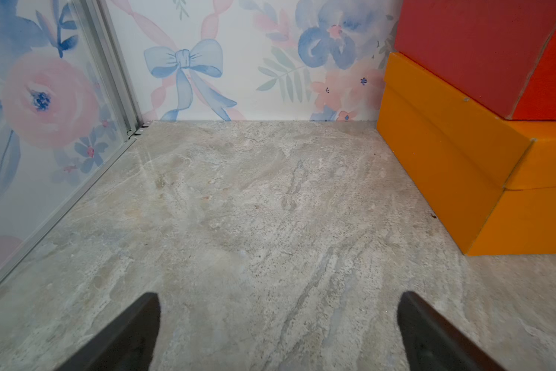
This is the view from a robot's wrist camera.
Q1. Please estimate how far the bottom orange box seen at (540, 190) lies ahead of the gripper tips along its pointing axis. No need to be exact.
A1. approximately 97 mm

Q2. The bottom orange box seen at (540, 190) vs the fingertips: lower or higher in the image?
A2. higher

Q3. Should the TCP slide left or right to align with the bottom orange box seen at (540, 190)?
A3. right

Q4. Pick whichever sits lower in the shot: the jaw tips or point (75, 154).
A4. the jaw tips

